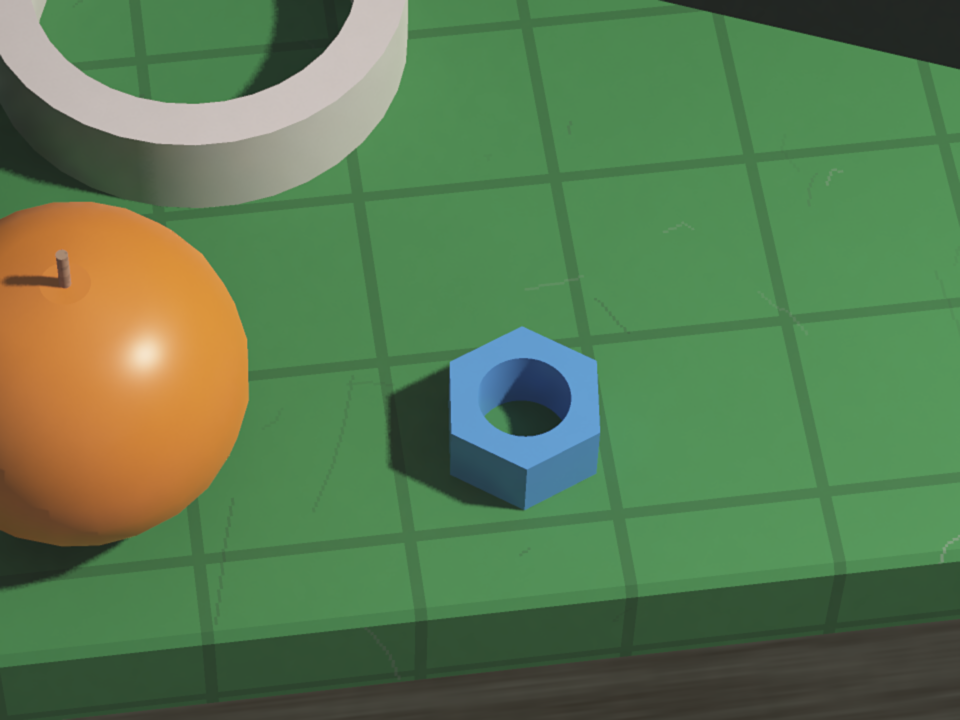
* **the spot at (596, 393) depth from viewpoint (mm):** 821
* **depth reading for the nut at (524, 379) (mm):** 833
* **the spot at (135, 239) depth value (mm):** 785
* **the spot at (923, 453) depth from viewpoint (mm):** 835
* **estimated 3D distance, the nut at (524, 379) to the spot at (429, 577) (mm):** 51
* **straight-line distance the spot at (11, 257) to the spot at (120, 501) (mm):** 55
